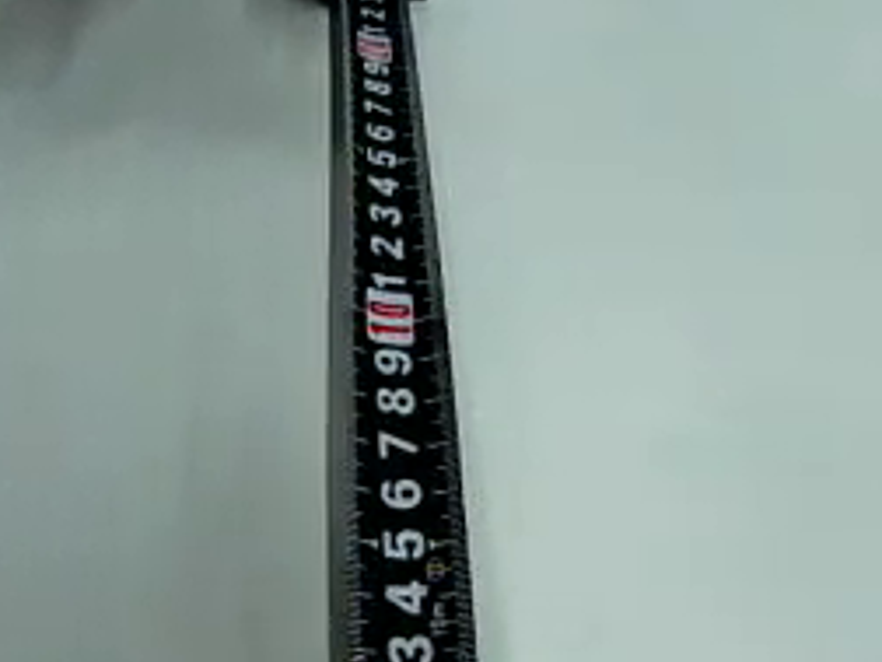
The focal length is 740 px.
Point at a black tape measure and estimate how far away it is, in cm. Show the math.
Location: (400, 488)
Edges: (342, 412), (454, 404)
Size in pixels = √((454 − 342)² + (412 − 404)²) = 112 px
True size ≈ 2.3 cm
Depth = focal length × true size / size in pixels = 740 × 2.3 / 112 = 15.2 cm
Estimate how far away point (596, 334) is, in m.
0.167
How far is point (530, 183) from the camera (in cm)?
18.4
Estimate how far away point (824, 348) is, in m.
0.163
